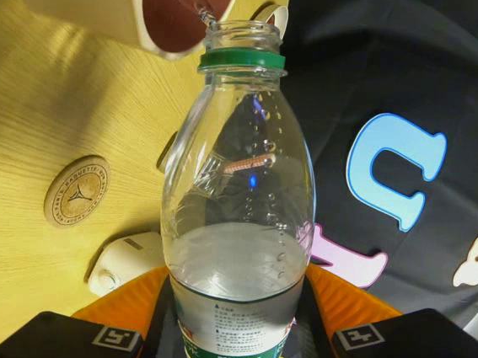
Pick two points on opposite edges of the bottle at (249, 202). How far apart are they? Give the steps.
Real size: about 5.8 cm
Edges: (162, 199), (314, 205)
Apparent size = sqrt((314 - 162)^2 + (205 - 199)^2) = 152 px
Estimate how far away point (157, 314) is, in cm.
8.9
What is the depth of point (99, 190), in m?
0.290
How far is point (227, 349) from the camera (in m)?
0.096
